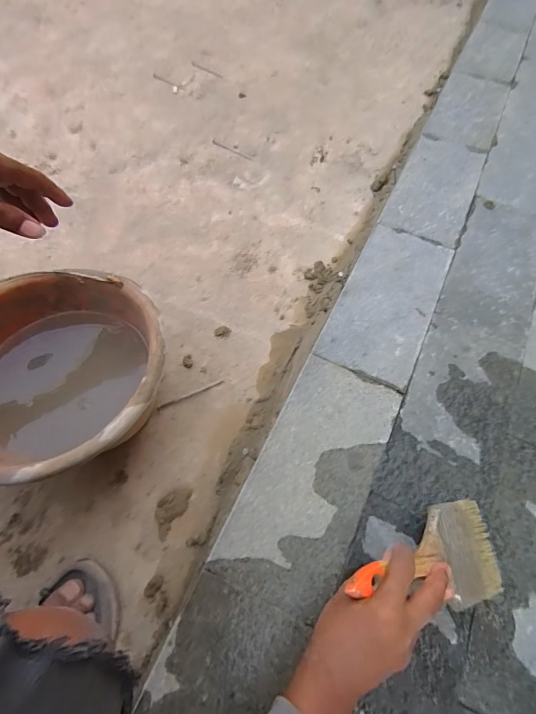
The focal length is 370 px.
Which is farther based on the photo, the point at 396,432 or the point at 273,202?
the point at 273,202

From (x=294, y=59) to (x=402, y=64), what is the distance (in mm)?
307

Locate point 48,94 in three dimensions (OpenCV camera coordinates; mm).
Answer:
(-528, -657, 947)

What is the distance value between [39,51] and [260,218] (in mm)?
871

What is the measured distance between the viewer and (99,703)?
7.28 inches

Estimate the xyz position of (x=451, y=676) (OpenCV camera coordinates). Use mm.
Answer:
(198, 336, 384)

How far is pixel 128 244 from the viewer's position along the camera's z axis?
2.434ft

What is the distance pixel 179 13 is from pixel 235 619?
58.25 inches

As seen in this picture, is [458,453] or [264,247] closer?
[458,453]

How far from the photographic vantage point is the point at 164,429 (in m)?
0.58

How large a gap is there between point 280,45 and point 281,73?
0.611 ft

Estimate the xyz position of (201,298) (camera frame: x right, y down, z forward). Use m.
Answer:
(-0.110, -0.110, 0.681)

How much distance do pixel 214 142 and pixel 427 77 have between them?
623 millimetres

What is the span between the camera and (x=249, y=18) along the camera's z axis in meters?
1.11

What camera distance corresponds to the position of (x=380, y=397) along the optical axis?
1.691ft

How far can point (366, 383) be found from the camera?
0.53 meters

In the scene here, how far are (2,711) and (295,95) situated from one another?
1116 mm

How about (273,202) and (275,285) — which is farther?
(273,202)

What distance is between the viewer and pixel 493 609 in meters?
0.41

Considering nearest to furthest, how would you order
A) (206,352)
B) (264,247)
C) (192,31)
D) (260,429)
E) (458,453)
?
(458,453) → (260,429) → (206,352) → (264,247) → (192,31)

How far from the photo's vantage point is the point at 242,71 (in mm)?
970

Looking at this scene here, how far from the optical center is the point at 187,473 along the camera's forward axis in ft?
1.82

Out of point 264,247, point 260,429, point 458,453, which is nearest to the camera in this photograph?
point 458,453
